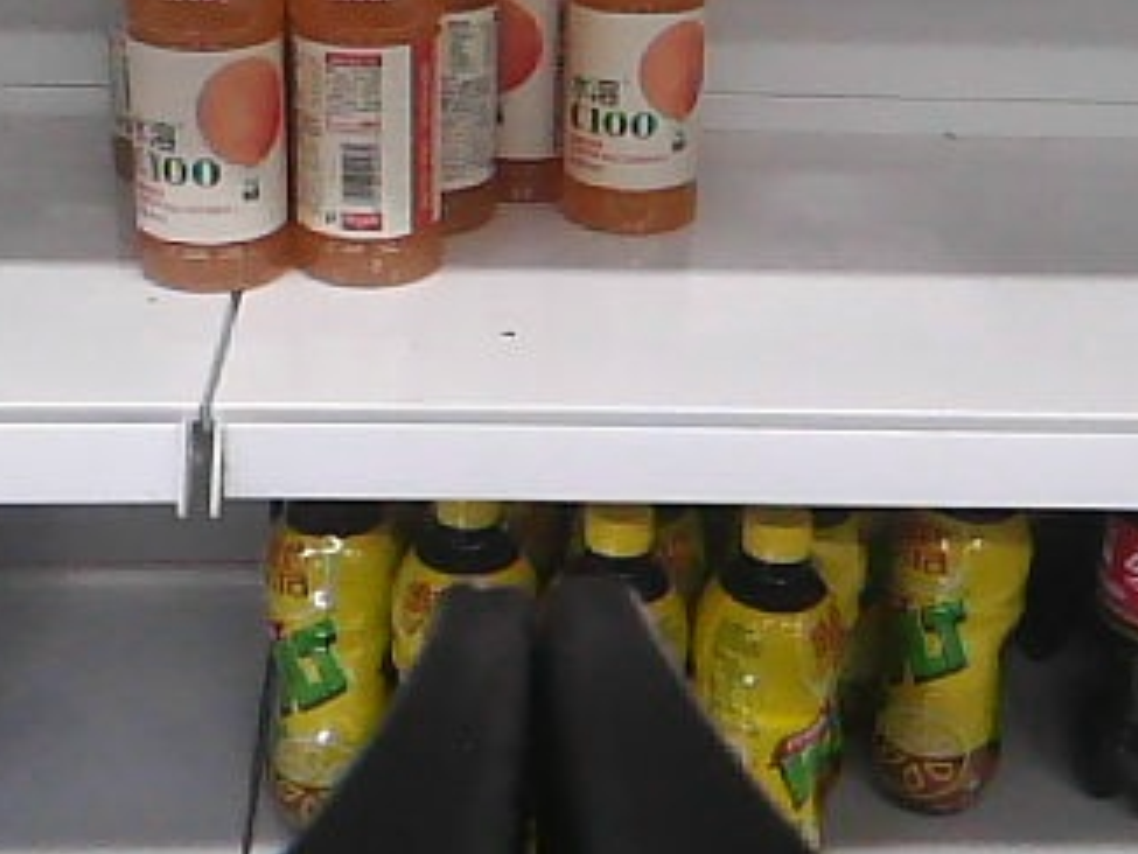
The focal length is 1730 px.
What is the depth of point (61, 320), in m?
0.693
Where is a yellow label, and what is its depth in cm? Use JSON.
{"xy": [961, 575], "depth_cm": 82.5}
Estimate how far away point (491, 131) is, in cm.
78.9
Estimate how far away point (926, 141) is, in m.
0.934
